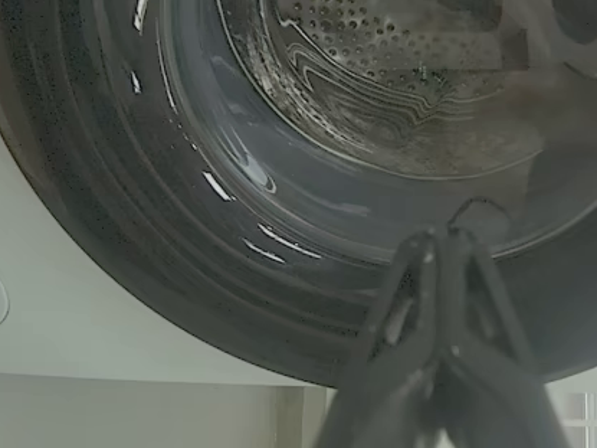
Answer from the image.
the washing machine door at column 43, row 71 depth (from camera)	0.45 m
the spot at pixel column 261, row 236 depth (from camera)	0.50 m
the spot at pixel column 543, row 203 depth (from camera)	0.46 m
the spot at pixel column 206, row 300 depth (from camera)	0.52 m
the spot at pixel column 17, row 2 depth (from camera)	0.42 m
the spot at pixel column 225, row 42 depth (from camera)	0.49 m
